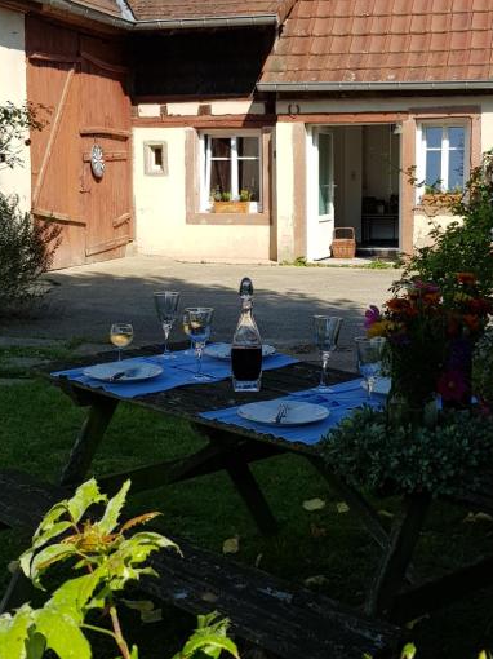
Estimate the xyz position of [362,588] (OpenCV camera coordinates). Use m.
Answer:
(0.43, 0.95, 3.93)

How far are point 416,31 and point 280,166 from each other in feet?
8.97

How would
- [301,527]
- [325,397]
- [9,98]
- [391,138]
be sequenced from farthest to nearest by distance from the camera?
[391,138]
[9,98]
[301,527]
[325,397]

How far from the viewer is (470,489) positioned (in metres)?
2.81

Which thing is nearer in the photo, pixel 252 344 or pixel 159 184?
pixel 252 344

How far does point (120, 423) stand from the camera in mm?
6211

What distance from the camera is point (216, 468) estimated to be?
13.9 ft

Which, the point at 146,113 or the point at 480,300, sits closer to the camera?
the point at 480,300

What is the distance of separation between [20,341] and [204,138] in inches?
329

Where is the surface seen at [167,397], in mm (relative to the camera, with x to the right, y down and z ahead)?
(-278, 237, 3745)

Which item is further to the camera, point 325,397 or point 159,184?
point 159,184

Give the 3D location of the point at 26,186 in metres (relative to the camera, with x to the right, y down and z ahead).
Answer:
(-2.78, -1.80, 13.51)

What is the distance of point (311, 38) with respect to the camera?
50.7ft

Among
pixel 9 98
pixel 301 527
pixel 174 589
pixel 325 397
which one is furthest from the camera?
pixel 9 98

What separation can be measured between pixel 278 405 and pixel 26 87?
35.7 feet

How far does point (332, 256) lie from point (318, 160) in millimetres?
1693

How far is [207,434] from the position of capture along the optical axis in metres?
4.10

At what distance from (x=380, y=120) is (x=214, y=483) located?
10881 mm

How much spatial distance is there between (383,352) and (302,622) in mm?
778

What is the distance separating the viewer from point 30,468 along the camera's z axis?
17.5 feet

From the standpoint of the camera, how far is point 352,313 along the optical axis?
1049 centimetres

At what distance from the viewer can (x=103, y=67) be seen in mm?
15395

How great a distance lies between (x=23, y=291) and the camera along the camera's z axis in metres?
10.0
